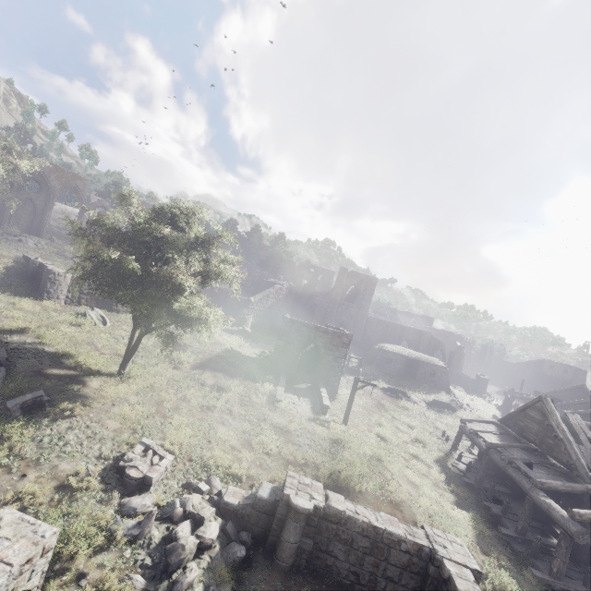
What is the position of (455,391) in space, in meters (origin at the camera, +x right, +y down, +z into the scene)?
(20.15, 12.13, 37.16)

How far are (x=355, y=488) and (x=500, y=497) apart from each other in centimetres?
938

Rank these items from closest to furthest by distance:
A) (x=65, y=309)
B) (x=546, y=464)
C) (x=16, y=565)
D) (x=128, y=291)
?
1. (x=16, y=565)
2. (x=128, y=291)
3. (x=546, y=464)
4. (x=65, y=309)

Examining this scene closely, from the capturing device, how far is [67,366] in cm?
1462

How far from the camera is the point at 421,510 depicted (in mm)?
13344

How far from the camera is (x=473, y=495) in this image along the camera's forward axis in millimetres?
17031

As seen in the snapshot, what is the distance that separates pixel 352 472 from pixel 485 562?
5513mm

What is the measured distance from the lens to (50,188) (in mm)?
39000

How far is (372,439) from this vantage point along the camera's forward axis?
19.6 m

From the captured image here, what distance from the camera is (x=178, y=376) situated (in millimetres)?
18344

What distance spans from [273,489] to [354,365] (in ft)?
90.9

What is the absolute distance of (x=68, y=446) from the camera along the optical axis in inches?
398

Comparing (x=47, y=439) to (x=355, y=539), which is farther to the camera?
(x=47, y=439)

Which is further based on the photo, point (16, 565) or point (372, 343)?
point (372, 343)

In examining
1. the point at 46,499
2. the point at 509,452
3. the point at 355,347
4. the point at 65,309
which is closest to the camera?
the point at 46,499

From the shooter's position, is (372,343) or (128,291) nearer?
(128,291)

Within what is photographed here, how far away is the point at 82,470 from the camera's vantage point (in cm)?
921

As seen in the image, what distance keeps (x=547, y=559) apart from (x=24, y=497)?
20.0 m

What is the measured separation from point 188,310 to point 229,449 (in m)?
6.58

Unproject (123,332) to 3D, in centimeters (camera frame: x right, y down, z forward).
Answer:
(-1242, 270, 2131)

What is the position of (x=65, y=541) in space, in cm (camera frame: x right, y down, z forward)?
(-526, 562, 675)

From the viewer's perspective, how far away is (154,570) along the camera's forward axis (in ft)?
24.2

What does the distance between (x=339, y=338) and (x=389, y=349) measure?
1540 centimetres
